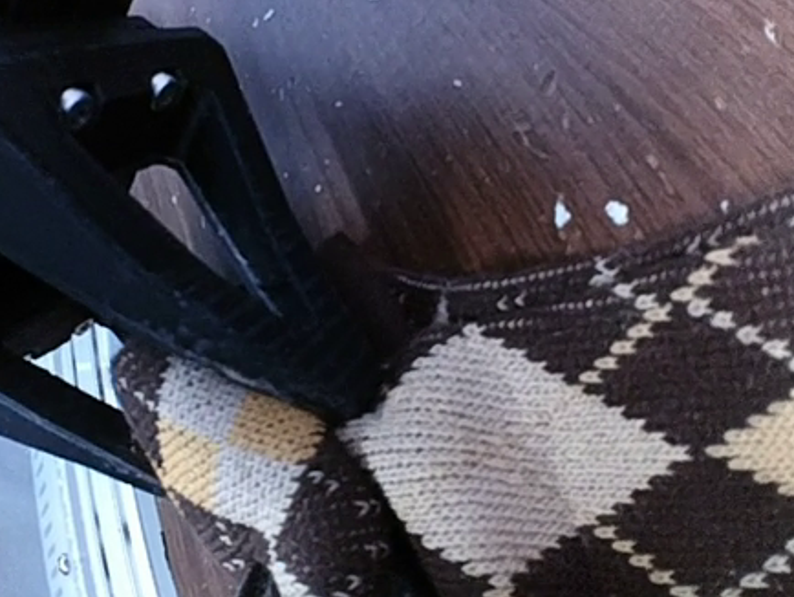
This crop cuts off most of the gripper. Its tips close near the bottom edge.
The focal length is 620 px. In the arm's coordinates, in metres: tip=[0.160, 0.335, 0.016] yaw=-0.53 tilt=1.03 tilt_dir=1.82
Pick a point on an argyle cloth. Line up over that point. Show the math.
Argyle cloth: pixel (637, 453)
Going straight down, the gripper lands at: (406, 572)
Offset right in the image: about 0.047 m
Offset up in the image: about 0.022 m
Image right, in the arm's axes = (cos(yaw), sin(yaw)) = (cos(-0.53), sin(-0.53)) = (0.863, -0.506)
Image up, in the arm's axes = (-sin(yaw), cos(yaw)) = (0.506, 0.863)
Move = offset right * image right + offset up * image up = 0.047 * (0.863, -0.506) + 0.022 * (0.506, 0.863) = (0.052, -0.005) m
Target = tip + move = (0.160, 0.335) + (0.052, -0.005) = (0.212, 0.330) m
Length of the move = sqrt(0.052^2 + (-0.005)^2) = 0.052 m
Lined up already (within 0.02 m)? 0.052 >= 0.02, so no
